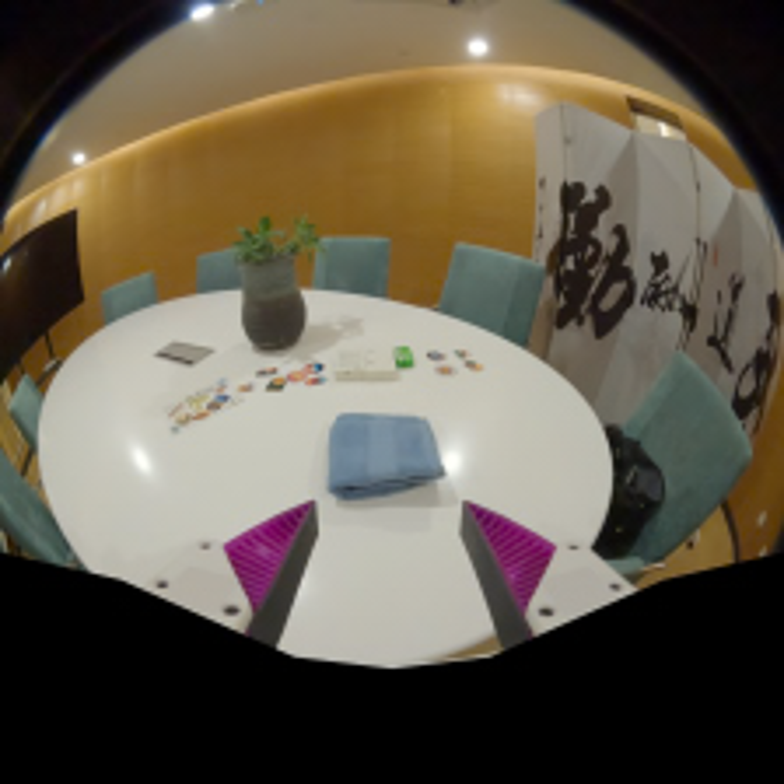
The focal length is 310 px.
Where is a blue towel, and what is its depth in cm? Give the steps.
Location: (386, 453)
Endpoints: (330, 456), (439, 456)
Span in the image = 439 - 330 = 109 px
Actual span ~ 17.1 cm
Distance from the camera = focal length * actual span / span in the image = 310 * 17.1 / 109 = 48.6 cm
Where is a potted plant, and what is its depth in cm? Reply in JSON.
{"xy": [274, 292], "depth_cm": 77.8}
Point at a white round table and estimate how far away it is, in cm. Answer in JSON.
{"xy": [211, 491], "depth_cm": 45.0}
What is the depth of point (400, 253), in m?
2.743
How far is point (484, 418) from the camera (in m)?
0.630
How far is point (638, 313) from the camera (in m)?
1.111
